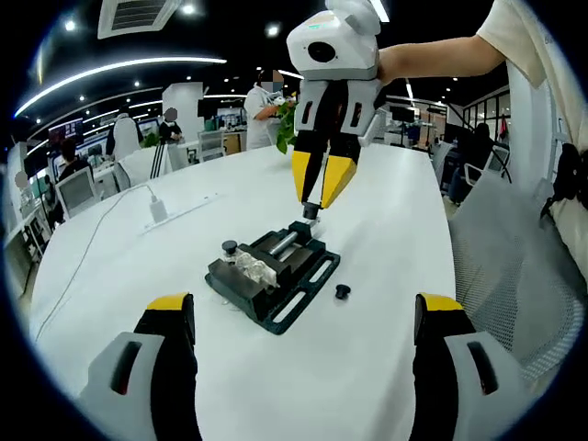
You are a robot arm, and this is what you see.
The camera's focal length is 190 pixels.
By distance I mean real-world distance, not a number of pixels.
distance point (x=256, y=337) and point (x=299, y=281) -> They're about 9.1 centimetres apart.
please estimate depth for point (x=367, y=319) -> It's 18.6 centimetres away.
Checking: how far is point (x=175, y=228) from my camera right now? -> 36.7 centimetres, roughly.
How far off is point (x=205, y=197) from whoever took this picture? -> Depth: 52.1 centimetres.
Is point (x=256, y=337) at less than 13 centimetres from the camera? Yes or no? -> no
